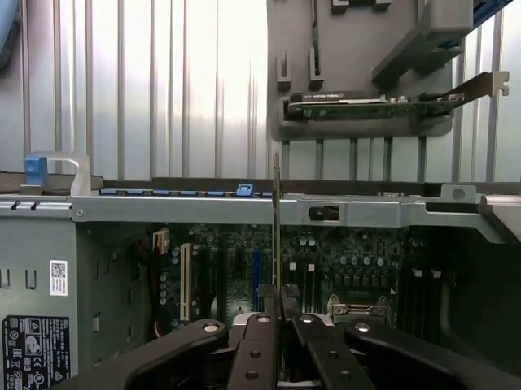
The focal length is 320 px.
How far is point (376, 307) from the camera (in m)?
0.359
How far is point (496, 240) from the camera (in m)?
0.224
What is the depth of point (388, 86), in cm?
36.3
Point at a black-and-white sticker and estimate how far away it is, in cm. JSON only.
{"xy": [57, 266], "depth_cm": 22.6}
